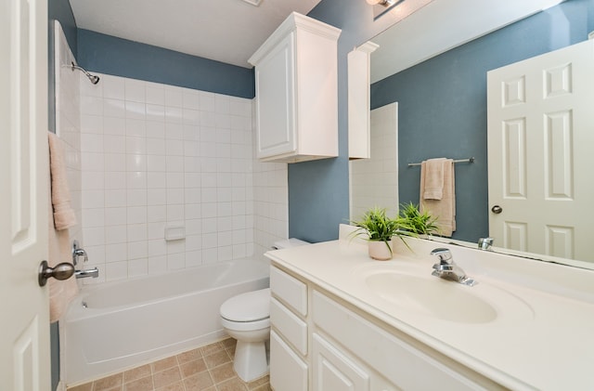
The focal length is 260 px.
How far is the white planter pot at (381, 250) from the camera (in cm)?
119.7
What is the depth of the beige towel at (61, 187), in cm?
101.4
